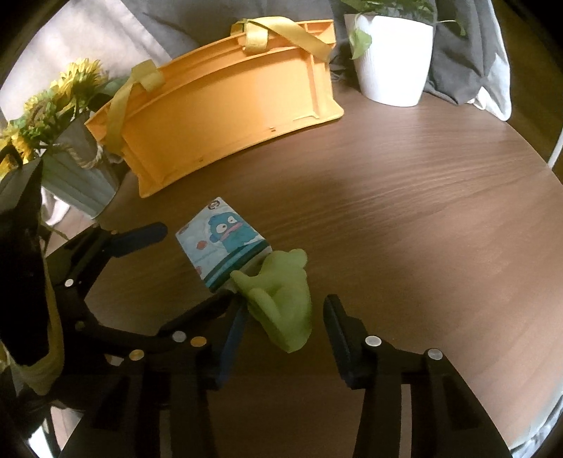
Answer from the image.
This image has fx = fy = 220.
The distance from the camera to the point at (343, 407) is 10 centimetres.
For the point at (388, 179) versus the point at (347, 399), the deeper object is the point at (388, 179).
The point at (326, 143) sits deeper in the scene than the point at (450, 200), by 7 centimetres.
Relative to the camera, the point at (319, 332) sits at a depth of 13 centimetres.
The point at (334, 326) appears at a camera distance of 9 centimetres.
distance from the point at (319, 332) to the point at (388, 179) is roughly 15 centimetres
